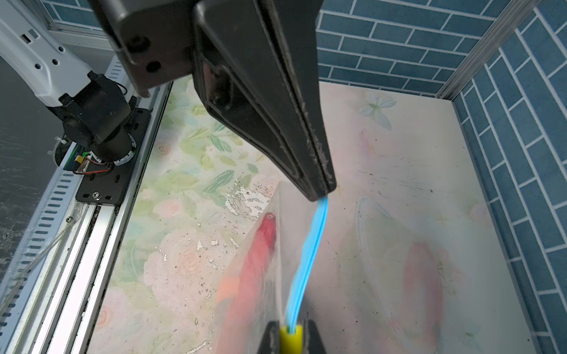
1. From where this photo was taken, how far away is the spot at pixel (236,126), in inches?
Along the camera's viewing axis, the spot at pixel (236,126) is 4.5 in out.
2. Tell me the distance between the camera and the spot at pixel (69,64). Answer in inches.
The z-distance from the camera to the spot at pixel (69,64) is 13.1 in.
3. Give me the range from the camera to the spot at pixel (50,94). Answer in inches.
The spot at pixel (50,94) is at a depth of 12.7 in.
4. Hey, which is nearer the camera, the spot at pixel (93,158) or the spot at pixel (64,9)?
Of the spot at pixel (93,158) and the spot at pixel (64,9), the lower depth value goes to the spot at pixel (93,158).
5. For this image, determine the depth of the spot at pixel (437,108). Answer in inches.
The spot at pixel (437,108) lies at roughly 26.1 in from the camera.
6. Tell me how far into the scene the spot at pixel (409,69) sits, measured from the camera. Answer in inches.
From where the picture was taken, the spot at pixel (409,69) is about 26.8 in away.
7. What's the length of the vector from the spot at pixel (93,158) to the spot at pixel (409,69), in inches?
The vector from the spot at pixel (93,158) to the spot at pixel (409,69) has a length of 29.2 in.
